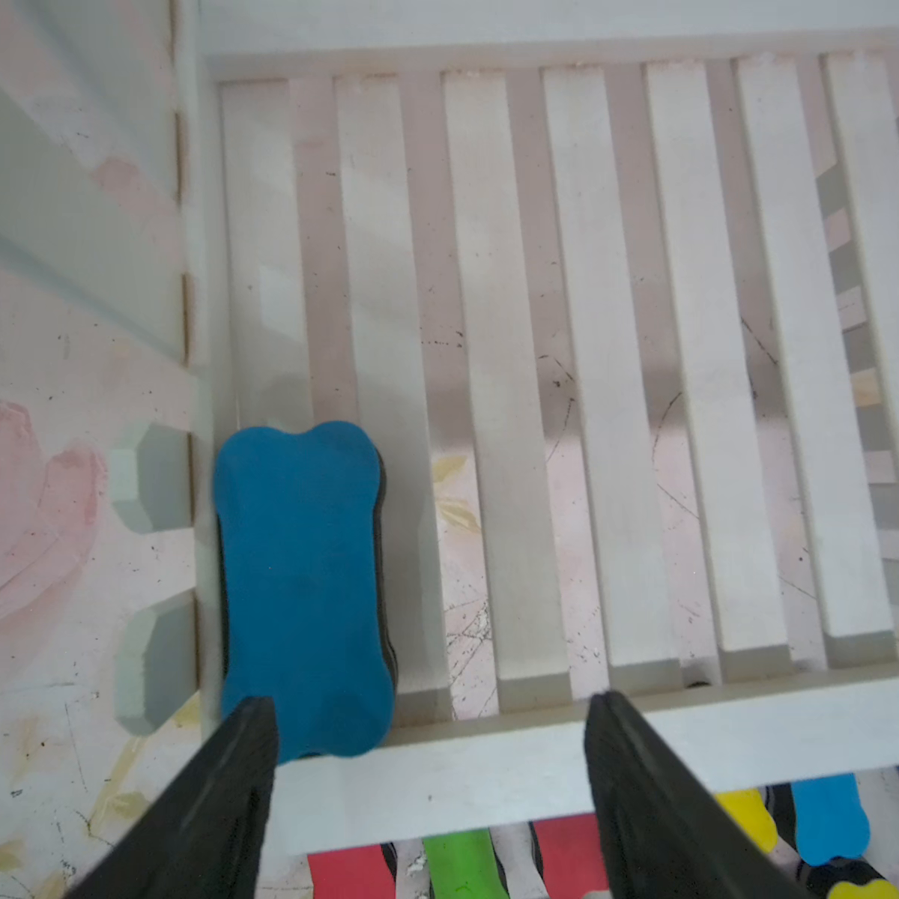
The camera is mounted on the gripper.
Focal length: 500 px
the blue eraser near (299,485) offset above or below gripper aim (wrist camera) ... Up by 2.6 cm
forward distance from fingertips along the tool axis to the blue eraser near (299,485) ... 3.7 cm
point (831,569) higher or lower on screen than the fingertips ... Higher
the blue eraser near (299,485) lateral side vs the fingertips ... Left
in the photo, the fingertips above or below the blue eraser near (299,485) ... Below
